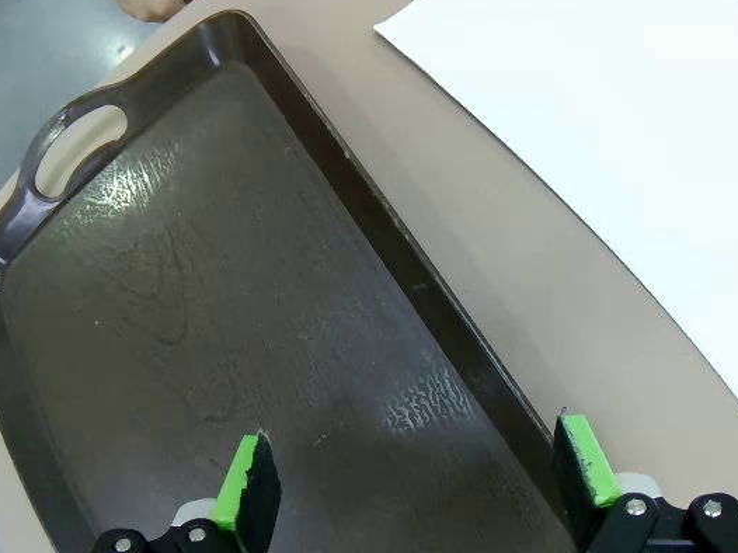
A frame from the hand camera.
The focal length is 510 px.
Estimate how far from the lens point (737, 536) is.
~6.9 cm
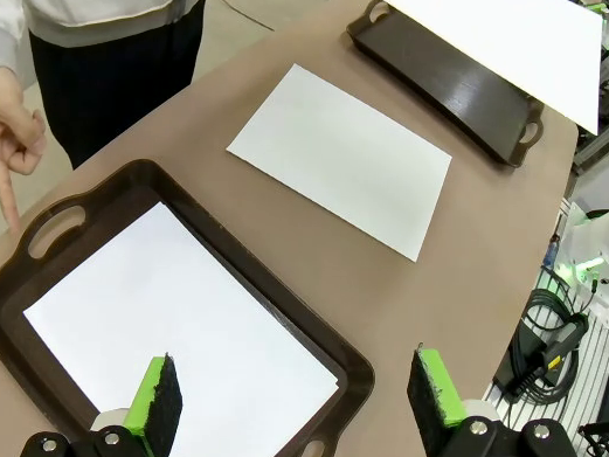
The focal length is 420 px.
Estimate how far from the lens point (207, 47) is.
~185.1 cm
